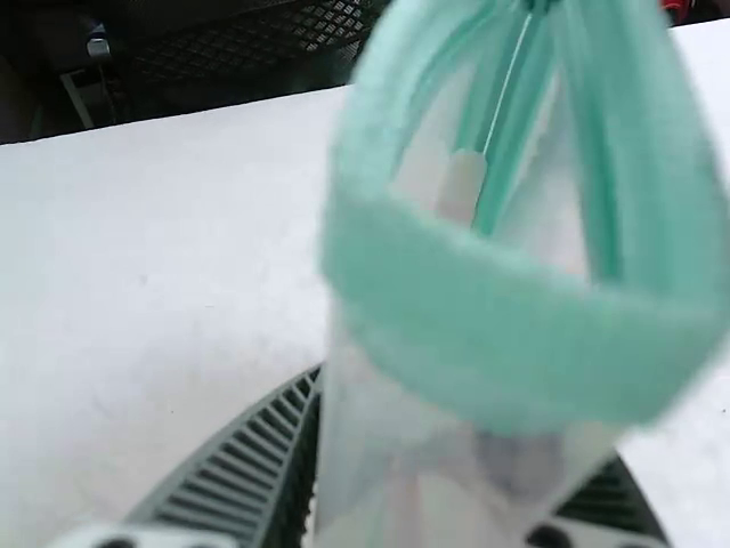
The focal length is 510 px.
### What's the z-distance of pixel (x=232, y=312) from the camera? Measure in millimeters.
304mm.

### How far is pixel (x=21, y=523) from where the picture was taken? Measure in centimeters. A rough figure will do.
The depth is 23cm.

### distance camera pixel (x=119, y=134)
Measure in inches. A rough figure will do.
About 17in from the camera.

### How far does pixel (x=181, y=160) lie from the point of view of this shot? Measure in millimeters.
408mm from the camera.

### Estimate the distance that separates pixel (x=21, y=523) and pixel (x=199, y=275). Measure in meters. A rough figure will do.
Roughly 0.15m in a straight line.

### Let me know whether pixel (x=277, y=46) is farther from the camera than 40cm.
Yes

